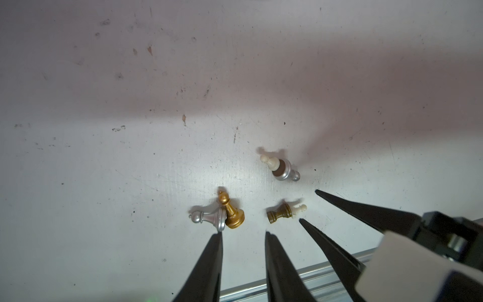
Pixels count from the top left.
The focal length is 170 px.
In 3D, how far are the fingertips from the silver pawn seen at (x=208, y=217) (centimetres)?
That's about 11.2 centimetres.
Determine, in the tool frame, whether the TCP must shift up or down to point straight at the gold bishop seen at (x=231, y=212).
It's down in the gripper's frame.
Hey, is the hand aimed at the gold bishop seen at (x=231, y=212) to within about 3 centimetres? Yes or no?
No.
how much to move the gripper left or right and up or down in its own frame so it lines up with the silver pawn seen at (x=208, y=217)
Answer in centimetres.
You'd move 3.9 centimetres to the left and 6.8 centimetres down.
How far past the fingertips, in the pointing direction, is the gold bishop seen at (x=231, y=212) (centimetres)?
About 8.2 centimetres, forward only.
